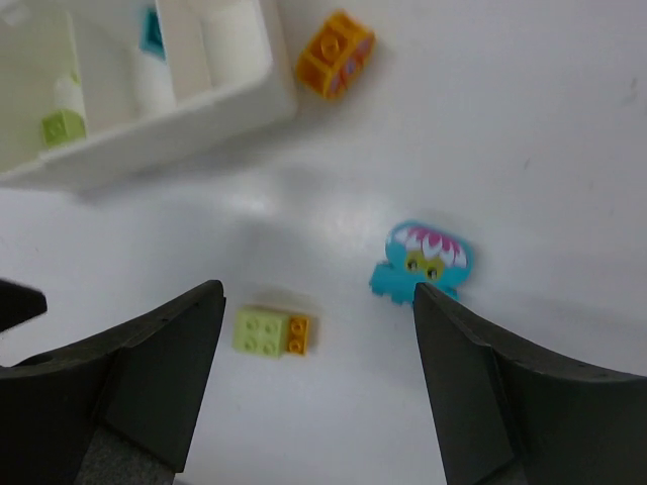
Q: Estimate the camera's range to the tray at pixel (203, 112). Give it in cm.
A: 28.0 cm
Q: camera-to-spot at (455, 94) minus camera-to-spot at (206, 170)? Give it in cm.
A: -5.6 cm
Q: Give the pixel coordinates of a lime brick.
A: (64, 125)
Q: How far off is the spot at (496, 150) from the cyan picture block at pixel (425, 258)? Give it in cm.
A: 10.3 cm
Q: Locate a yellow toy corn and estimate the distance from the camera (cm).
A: not in view
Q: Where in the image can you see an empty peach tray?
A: no empty peach tray in view
